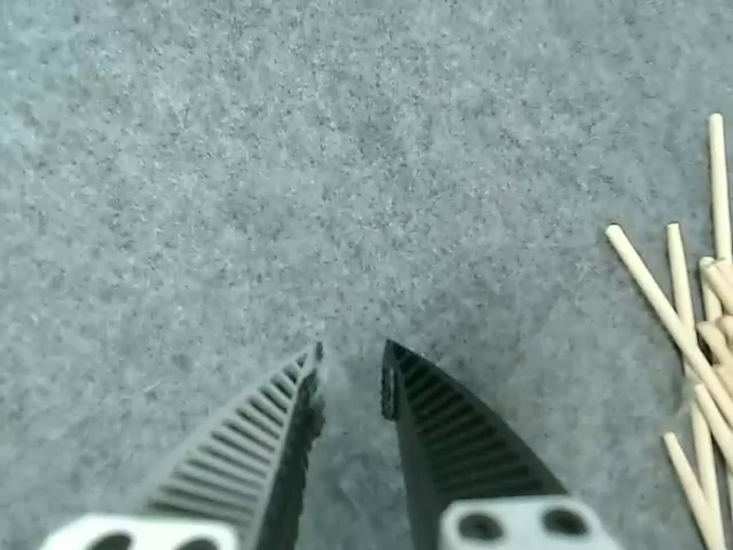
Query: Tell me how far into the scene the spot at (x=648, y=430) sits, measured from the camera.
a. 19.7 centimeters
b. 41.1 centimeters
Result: a.
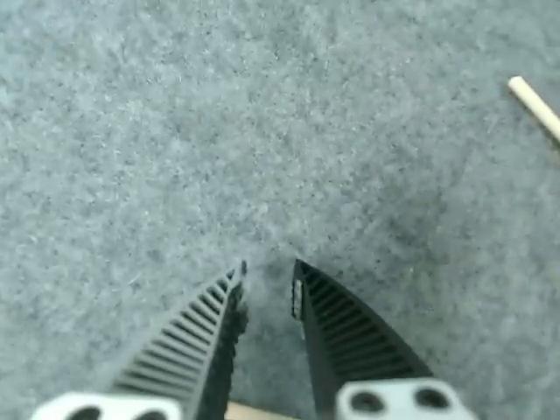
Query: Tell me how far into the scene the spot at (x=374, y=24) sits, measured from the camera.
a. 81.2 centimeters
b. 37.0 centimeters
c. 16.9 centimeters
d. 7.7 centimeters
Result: c.
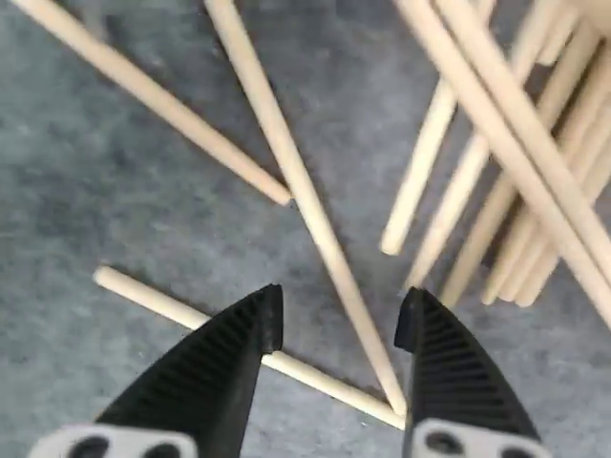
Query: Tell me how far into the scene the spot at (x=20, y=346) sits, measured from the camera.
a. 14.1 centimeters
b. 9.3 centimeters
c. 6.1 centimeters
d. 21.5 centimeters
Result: a.
